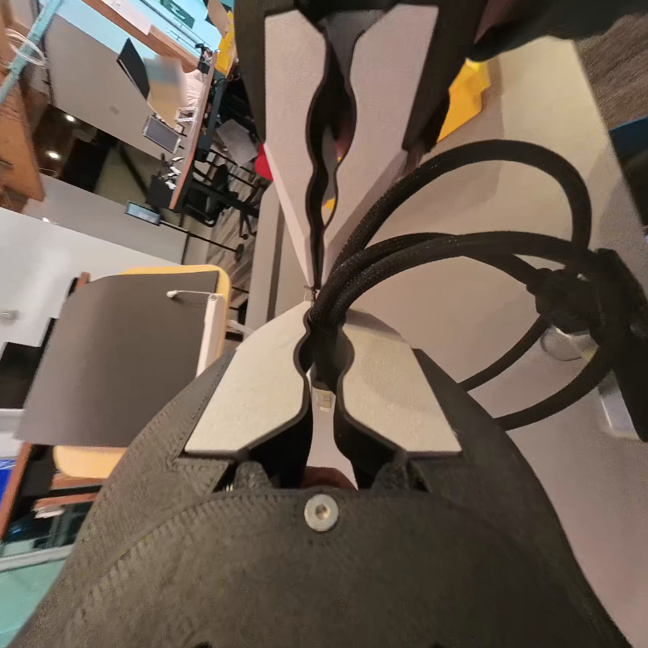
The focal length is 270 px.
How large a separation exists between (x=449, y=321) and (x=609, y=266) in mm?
221

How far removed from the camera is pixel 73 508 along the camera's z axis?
193.79 inches

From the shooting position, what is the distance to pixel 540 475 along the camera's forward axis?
21.3 centimetres

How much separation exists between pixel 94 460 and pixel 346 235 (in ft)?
1.629

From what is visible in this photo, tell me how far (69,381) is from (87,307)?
0.134m

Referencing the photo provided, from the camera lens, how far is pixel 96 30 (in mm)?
4502

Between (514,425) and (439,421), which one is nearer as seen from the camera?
(439,421)

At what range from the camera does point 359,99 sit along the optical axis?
3.93 inches

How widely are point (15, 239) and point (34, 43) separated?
273.2 cm

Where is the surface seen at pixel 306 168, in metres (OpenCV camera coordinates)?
(-0.007, -0.063, 0.111)

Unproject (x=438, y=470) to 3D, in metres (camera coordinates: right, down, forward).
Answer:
(0.025, 0.032, 0.059)

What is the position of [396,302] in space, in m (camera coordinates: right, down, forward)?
(0.098, -0.028, 0.367)

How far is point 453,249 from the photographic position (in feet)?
0.281

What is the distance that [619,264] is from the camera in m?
0.086

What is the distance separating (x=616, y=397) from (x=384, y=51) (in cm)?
17.8

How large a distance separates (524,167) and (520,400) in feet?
0.752

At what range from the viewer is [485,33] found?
14.5cm

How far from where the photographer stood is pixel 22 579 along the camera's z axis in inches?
122.17

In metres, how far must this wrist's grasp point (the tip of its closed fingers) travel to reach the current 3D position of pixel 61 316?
0.679

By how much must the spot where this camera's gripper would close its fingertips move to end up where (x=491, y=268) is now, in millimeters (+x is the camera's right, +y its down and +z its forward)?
(171, -46, 135)

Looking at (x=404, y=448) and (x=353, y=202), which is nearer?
(x=404, y=448)

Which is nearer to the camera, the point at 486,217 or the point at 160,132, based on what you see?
the point at 486,217

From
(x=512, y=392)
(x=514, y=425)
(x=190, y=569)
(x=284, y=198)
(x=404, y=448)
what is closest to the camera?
(x=190, y=569)

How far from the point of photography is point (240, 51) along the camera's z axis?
107 mm

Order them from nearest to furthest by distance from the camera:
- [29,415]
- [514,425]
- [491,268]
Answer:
[514,425] < [491,268] < [29,415]

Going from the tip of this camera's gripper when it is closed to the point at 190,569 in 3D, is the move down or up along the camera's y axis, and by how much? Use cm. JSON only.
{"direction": "down", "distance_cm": 4.9}

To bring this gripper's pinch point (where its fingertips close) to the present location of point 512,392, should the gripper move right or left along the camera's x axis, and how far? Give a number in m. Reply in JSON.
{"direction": "right", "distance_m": 0.166}
